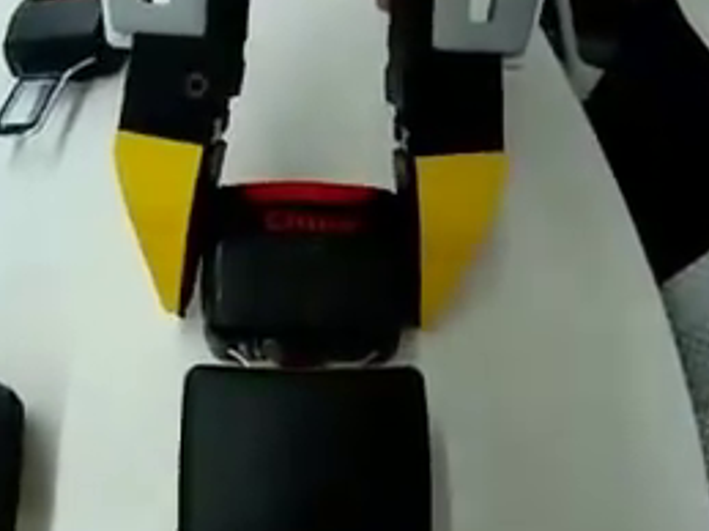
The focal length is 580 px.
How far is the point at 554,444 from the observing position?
142 mm

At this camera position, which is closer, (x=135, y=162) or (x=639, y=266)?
(x=135, y=162)

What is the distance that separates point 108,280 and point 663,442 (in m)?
0.17

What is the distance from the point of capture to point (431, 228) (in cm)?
13.6

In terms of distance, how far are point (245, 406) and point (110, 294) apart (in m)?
0.07

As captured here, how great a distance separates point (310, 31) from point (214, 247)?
0.426 ft

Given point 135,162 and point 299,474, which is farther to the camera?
point 135,162

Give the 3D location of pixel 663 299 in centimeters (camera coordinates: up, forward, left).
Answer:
(-1.0, 17.6, -10.5)

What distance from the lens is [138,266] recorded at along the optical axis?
0.510 feet

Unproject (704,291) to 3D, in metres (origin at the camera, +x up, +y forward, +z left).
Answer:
(-0.006, 0.163, -0.114)

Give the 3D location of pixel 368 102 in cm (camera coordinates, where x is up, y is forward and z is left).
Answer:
(5.9, 20.4, -0.6)

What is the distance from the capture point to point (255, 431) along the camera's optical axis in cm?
10.3

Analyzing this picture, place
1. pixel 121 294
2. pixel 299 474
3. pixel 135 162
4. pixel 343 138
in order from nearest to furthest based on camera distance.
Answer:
pixel 299 474 → pixel 135 162 → pixel 121 294 → pixel 343 138

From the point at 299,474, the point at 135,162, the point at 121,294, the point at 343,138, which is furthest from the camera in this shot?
the point at 343,138

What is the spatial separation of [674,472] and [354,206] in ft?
0.39

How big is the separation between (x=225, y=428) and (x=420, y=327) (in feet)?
0.22

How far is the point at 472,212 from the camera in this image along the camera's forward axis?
0.14m

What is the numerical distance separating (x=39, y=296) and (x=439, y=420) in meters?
0.12

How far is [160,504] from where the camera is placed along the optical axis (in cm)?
12.2

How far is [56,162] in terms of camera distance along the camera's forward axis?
0.17 metres

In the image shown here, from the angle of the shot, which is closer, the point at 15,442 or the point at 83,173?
the point at 15,442

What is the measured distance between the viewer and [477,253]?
17.2 cm

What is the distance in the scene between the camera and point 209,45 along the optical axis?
0.12 metres
